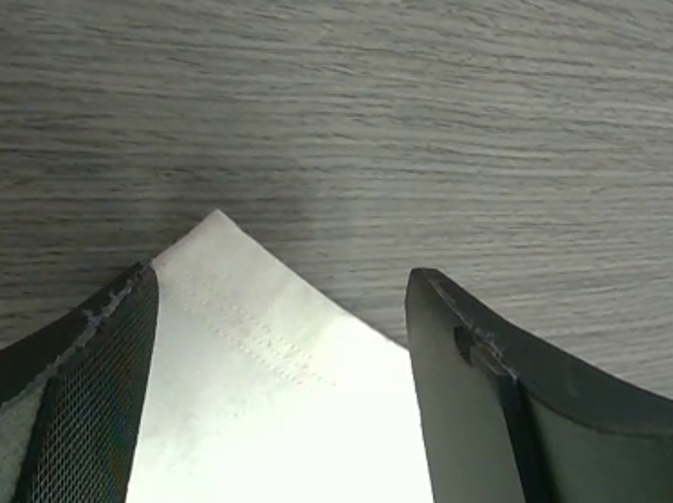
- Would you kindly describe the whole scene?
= Two dark gripper fingers reach in from the lower corners of the view, one of them showing a mesh-like texture. Between them is the pointed corner of a white, flat item with faint rows of marks that look like stitching or embossing. It rests on a greyish-brown surface with a wood-grain pattern.
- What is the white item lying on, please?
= A wood-grain surface
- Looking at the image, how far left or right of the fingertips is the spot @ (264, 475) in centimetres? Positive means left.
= +0.6
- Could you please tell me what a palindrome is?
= A palindrome is a word or phrase that reads the same forwards and backwards, such as "level".
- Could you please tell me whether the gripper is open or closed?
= Open
